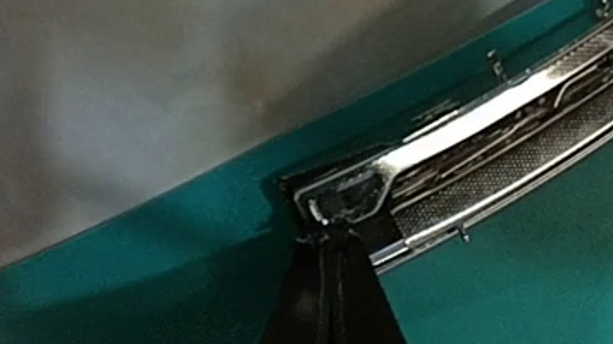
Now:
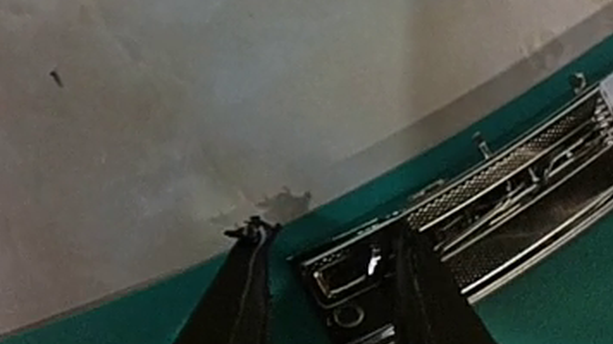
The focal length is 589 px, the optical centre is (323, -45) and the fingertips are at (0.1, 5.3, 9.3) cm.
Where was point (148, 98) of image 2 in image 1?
out of view
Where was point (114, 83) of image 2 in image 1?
out of view
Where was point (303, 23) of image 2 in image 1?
out of view
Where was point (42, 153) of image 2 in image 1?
[32, 66]
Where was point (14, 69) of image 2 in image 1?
out of view
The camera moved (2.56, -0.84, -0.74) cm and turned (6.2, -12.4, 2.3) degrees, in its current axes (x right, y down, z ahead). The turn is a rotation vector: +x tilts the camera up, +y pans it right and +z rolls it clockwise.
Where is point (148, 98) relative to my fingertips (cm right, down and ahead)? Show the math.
In image 1: out of view, so can't triangulate
Depth ≈ 10.1 cm
Right of the camera ≈ -3.1 cm
Down from the camera ≈ 2.6 cm
Offset = (right, down, depth) − fingertips = (-3.1, 2.6, 10.1) − (0.1, 5.3, 9.3) = (-3.2, -2.7, 0.8) cm
If I closed now, would that point be between the fingertips? no
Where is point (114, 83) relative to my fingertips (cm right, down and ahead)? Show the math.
In image 1: out of view, so can't triangulate
Depth ≈ 10.0 cm
Right of the camera ≈ -3.8 cm
Down from the camera ≈ 2.3 cm
Offset = (right, down, depth) − fingertips = (-3.8, 2.3, 10.0) − (0.1, 5.3, 9.3) = (-3.9, -3.0, 0.7) cm
If I closed now, would that point be between the fingertips? no
